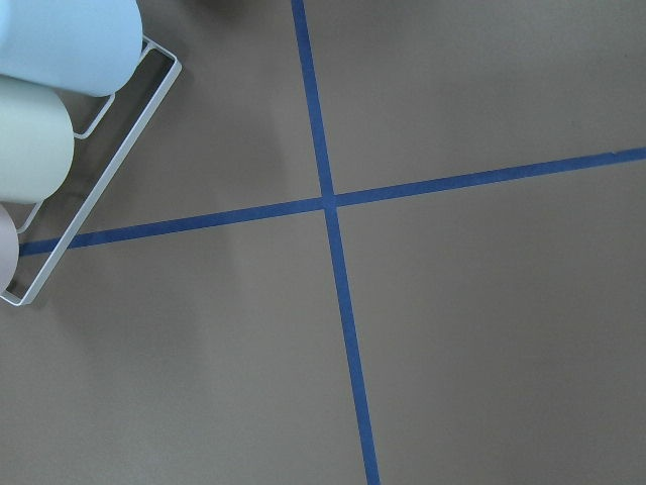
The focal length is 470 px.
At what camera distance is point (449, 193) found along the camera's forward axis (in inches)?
14.90

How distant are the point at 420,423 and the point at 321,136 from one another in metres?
0.243

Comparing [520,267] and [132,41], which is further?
[520,267]

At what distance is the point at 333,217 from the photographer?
377mm

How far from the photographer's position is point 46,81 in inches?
10.29

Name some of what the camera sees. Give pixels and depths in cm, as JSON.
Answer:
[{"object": "cup rack", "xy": [127, 143], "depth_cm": 36.9}]

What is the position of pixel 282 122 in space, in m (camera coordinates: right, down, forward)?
(-0.033, -0.098, 0.377)

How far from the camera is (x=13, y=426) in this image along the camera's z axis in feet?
1.215

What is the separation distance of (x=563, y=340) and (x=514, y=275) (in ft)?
0.216

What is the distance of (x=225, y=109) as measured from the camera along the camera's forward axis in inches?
14.82

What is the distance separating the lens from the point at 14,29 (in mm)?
226

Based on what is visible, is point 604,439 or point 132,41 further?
point 604,439

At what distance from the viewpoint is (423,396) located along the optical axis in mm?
376

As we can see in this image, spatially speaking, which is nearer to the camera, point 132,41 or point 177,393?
point 132,41

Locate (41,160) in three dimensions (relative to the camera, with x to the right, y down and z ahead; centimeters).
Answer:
(-16.2, -4.9, 26.9)

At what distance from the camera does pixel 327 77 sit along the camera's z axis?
1.241 ft

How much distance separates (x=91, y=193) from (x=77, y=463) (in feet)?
0.701

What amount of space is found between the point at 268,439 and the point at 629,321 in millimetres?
305
